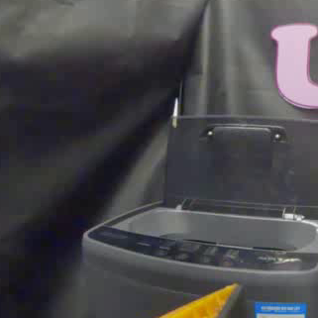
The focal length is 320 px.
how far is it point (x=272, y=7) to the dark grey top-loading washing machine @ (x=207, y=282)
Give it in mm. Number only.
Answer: 874
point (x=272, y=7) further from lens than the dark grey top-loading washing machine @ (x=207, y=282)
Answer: Yes
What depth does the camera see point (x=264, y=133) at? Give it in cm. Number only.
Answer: 60.5
